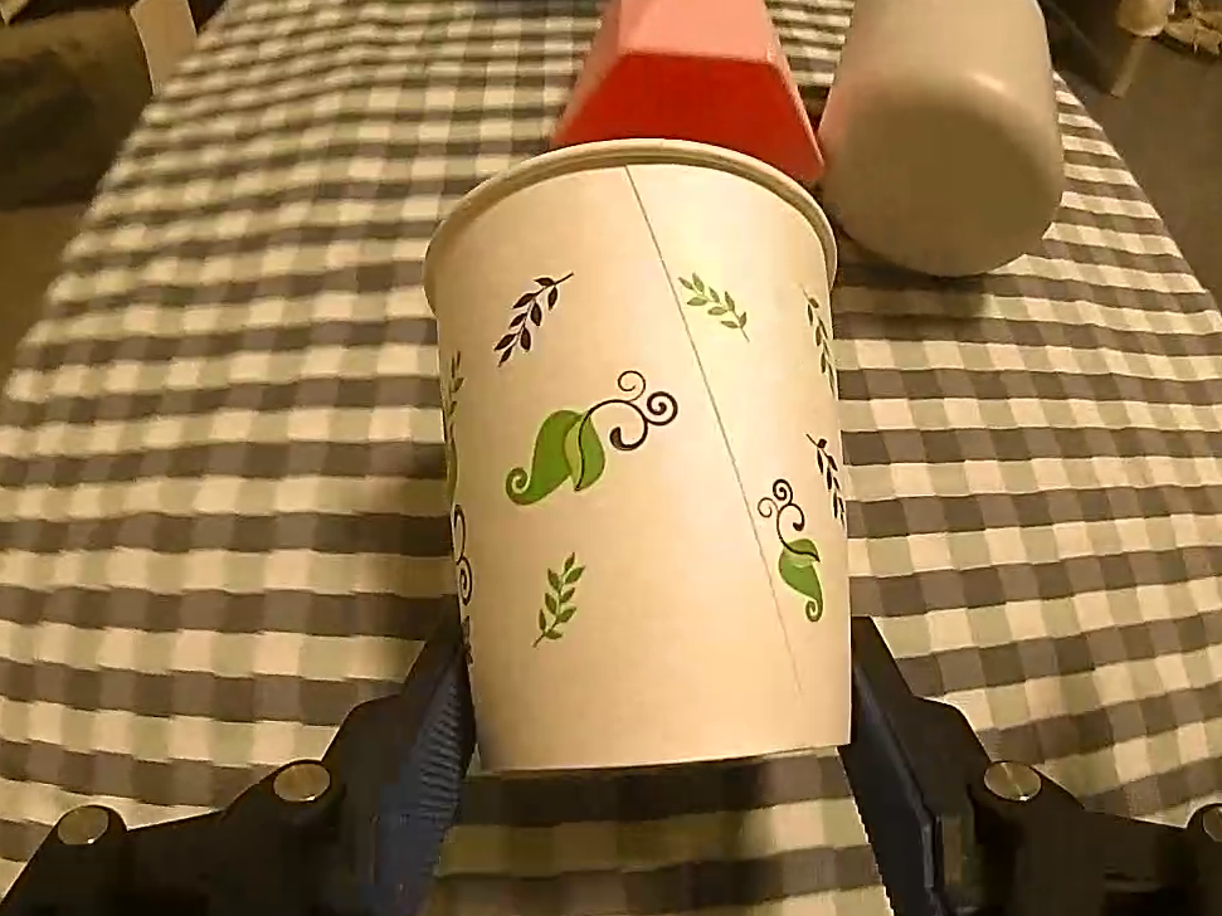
Is the width of the paper cup at pixel (636, 351) above 0.08m? No
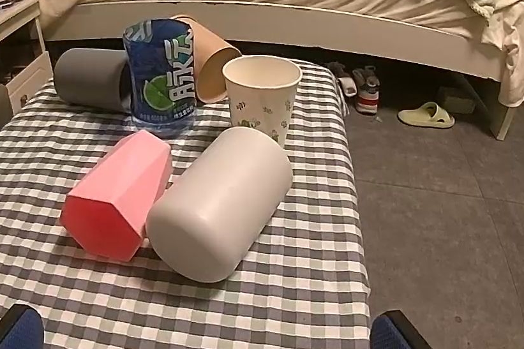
Is the width of the pale grey cup at pixel (207, 220) above 0.03m? Yes
